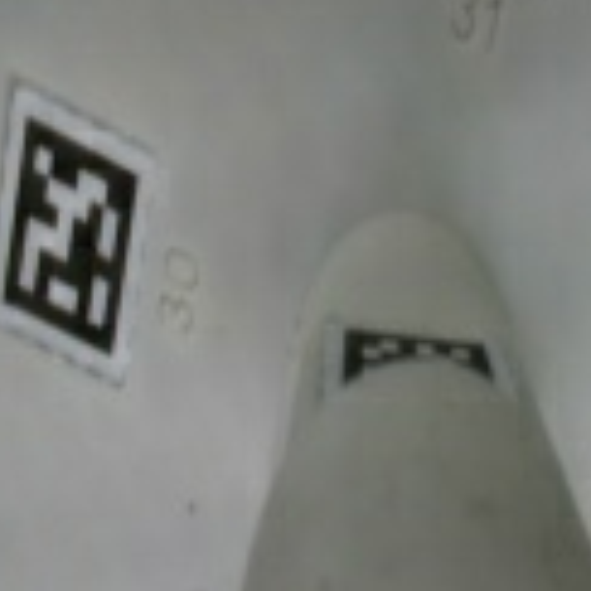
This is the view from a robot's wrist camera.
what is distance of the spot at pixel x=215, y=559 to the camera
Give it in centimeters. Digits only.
15.0

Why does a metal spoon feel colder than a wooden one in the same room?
Metal carries heat away from your hand faster than wood does.

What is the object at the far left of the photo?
A black and white square marker

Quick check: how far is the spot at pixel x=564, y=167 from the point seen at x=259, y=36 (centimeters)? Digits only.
5.6

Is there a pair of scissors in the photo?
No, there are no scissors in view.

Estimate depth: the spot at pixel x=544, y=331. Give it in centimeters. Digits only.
13.8

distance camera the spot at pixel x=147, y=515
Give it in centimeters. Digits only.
15.0

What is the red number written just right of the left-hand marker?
It's 30, but it's grey, not red.

